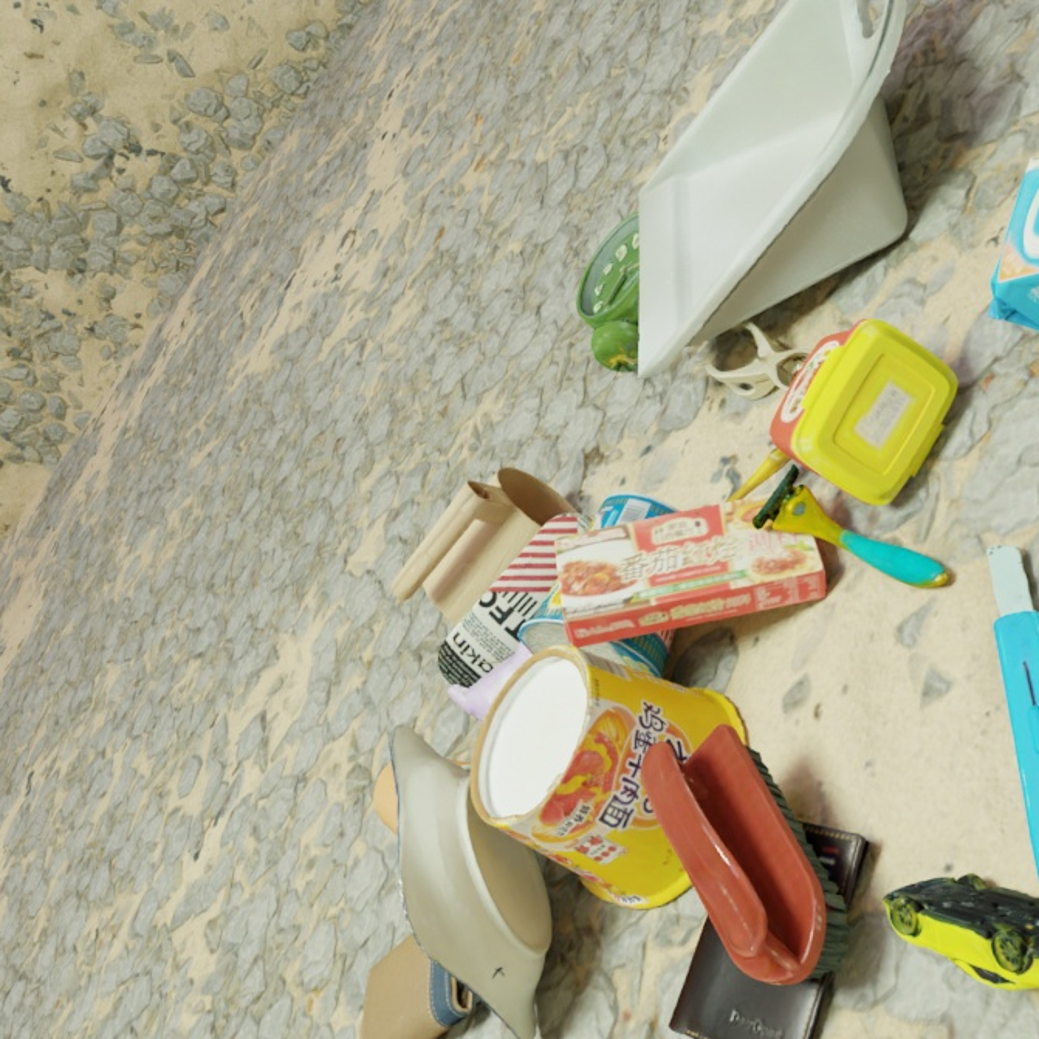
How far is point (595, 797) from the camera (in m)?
0.76
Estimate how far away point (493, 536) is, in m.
1.00
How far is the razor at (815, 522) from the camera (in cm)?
79.1
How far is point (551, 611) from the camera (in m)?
0.86
